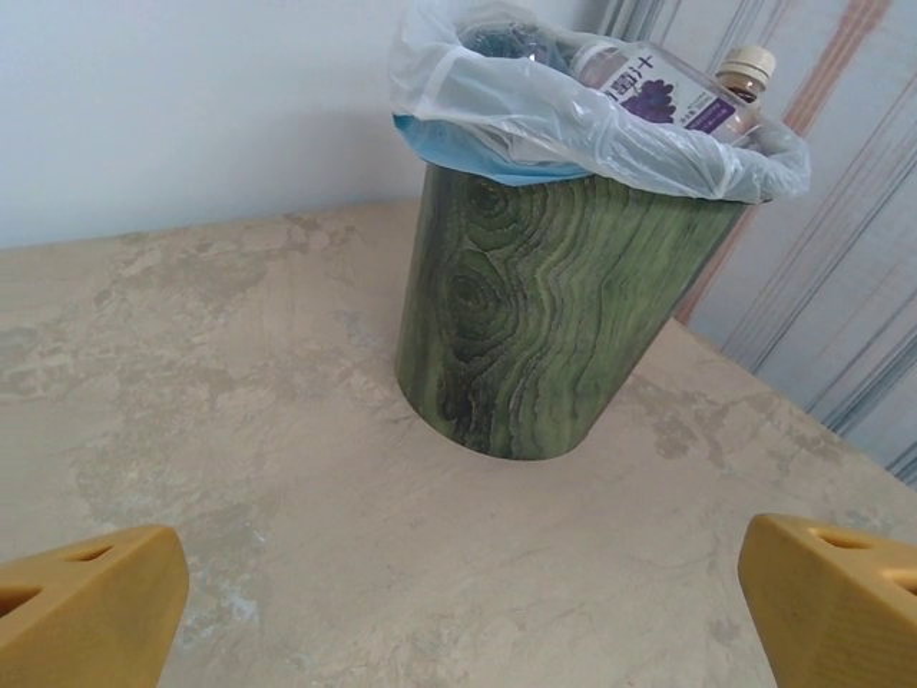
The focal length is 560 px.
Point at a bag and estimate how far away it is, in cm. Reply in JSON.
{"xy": [517, 122], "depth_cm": 26.8}
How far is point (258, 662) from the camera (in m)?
0.29
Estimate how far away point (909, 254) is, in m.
0.55
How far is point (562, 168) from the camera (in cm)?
28.4
